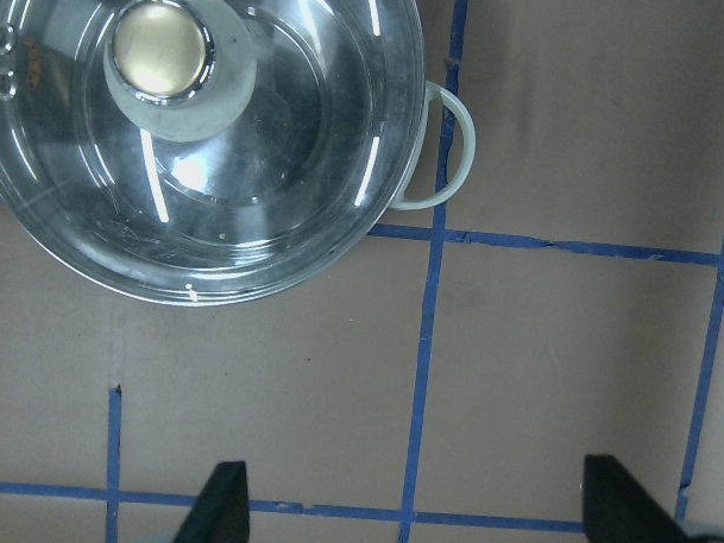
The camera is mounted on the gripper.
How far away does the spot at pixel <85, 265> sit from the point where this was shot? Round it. About 30 cm.
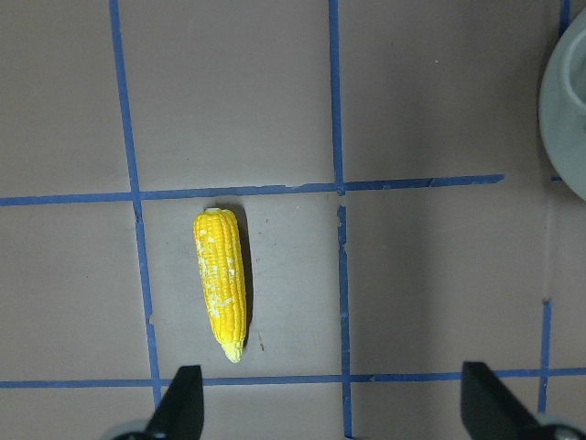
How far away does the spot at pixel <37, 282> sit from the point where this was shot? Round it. About 52 cm.
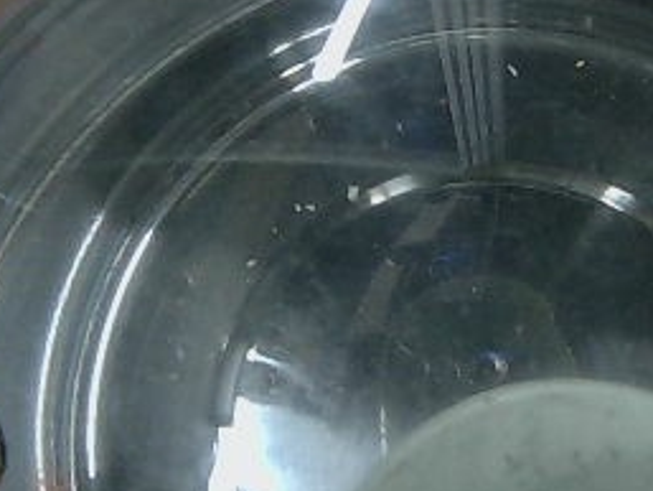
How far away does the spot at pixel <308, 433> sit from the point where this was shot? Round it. About 29 cm.
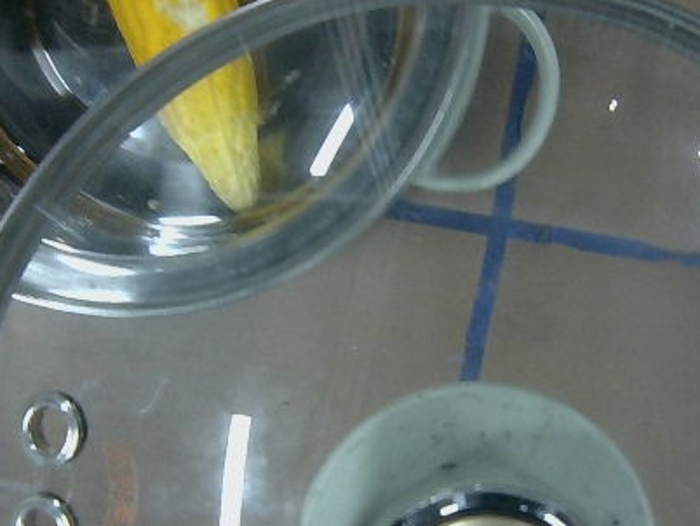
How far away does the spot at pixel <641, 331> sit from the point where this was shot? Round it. About 41 cm.
